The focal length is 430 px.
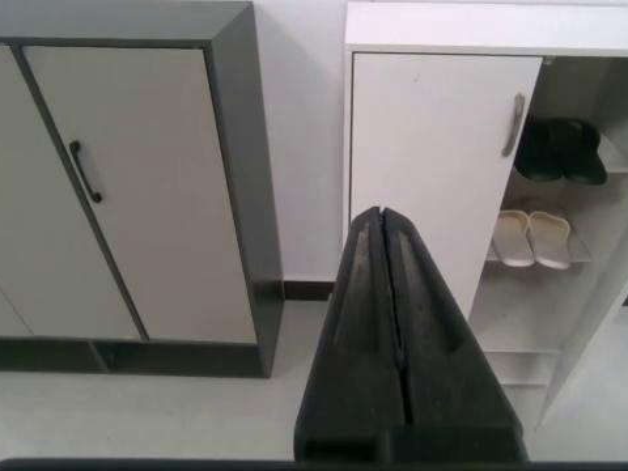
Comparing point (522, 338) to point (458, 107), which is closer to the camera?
point (458, 107)

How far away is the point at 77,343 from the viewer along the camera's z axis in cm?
102.3

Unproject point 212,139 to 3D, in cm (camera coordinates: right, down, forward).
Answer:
(-14.6, -13.9, 64.4)

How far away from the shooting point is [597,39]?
544mm

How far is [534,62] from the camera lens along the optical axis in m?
0.533

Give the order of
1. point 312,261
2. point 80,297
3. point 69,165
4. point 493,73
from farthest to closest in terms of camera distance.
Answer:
1. point 312,261
2. point 80,297
3. point 69,165
4. point 493,73

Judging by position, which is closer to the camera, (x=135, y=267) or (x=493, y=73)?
(x=493, y=73)

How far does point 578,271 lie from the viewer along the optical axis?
83.5 cm

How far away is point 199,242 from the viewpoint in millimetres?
773

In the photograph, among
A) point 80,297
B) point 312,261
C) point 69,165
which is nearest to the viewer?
point 69,165

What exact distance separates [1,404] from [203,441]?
48.2cm

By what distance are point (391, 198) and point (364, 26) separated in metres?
0.251

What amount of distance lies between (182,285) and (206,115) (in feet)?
1.184

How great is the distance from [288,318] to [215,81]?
28.44 inches

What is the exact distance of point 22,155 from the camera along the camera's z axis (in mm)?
699

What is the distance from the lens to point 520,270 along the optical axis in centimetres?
103.7

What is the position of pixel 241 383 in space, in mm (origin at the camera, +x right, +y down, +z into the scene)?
(-169, 347, 1027)

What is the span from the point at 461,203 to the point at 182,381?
761 millimetres

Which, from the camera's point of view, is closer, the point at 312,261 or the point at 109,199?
the point at 109,199

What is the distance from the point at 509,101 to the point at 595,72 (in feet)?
1.136

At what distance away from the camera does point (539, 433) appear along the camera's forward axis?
0.908 metres

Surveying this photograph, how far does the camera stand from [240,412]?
3.216ft

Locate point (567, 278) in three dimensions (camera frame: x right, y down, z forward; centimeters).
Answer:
(53.4, 9.0, 87.9)
